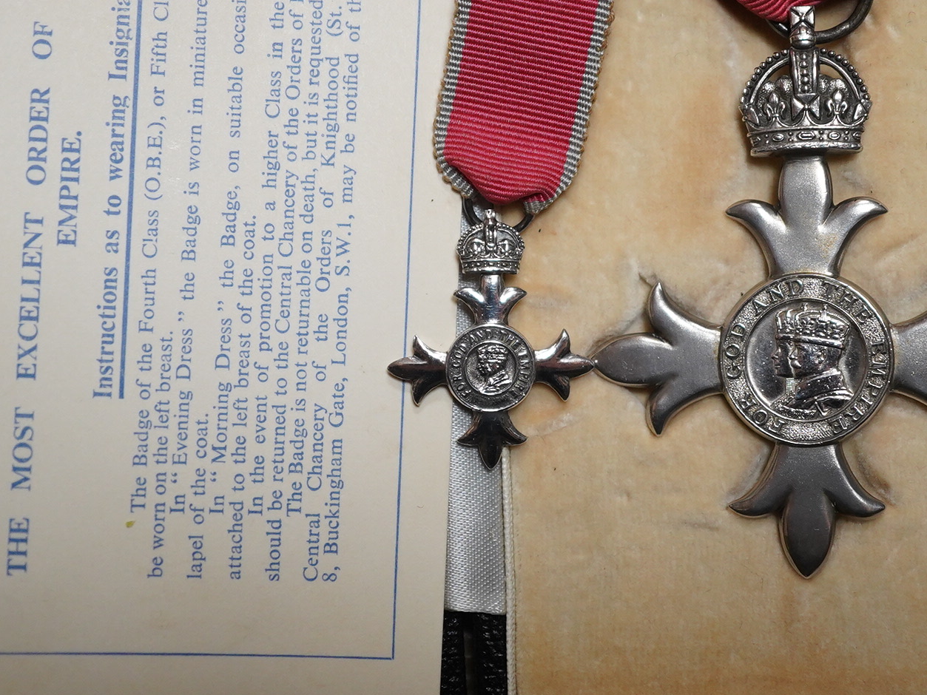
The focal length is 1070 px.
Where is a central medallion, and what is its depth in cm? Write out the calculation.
Location: (806, 358)
Edges: (723, 392), (888, 324)
Size in the image = √((888 - 723)² + (392 - 324)²) = 178 px
Physical size ≈ 2.3 cm
Distance from the camera = focal length · physical size / size in the image = 1070 · 2.3 / 178 = 13.8 cm
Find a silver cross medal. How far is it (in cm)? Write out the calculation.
Location: (809, 312)
Edges: (809, 11), (809, 574)
Size in the image = 574 - 11 = 563 px
Physical size ≈ 7.2 cm
Distance from the camera = focal length · physical size / size in the image = 1070 · 7.2 / 563 = 13.7 cm
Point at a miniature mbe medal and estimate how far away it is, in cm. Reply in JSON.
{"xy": [515, 143], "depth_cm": 13.3}
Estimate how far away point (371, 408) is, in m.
0.136
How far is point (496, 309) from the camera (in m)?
0.135
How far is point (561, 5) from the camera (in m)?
0.134
